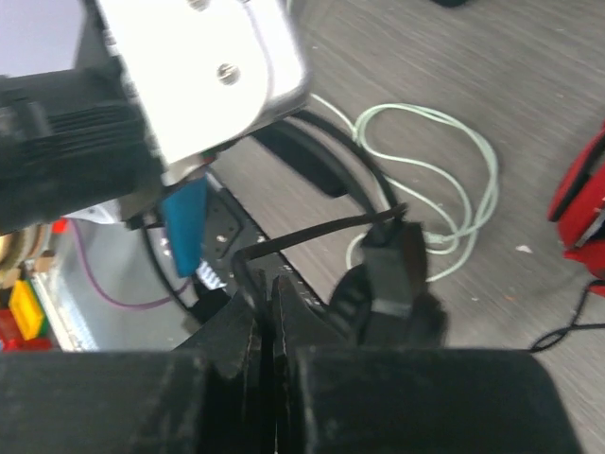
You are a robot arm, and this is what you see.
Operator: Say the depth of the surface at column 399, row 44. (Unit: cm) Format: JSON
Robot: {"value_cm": 43.1}
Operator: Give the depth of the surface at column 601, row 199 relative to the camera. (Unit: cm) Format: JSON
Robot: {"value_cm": 26.8}
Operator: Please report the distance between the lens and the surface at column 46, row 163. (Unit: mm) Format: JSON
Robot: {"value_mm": 137}
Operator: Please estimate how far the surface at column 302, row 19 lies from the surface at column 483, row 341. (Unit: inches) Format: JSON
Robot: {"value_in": 16.2}
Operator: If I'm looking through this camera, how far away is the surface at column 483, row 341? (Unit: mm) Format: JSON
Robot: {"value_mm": 392}
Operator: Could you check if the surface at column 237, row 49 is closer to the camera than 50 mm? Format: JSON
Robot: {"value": false}
